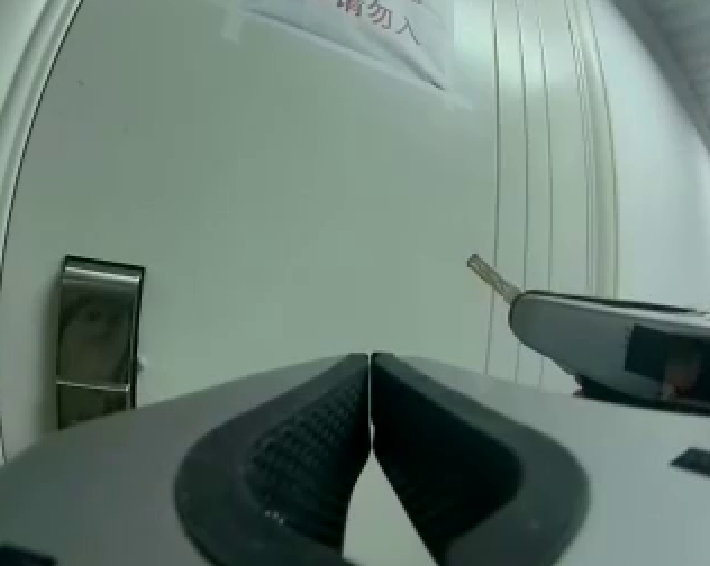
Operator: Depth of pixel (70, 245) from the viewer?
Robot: approximately 244mm
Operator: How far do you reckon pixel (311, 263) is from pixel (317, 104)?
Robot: approximately 173mm
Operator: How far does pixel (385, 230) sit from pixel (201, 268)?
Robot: approximately 202mm
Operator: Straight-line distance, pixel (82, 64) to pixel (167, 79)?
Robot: approximately 84mm
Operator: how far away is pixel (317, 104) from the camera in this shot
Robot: approximately 329mm
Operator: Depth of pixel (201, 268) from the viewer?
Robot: approximately 299mm
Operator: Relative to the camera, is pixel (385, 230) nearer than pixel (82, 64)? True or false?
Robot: false
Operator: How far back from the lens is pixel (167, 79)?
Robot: approximately 256mm
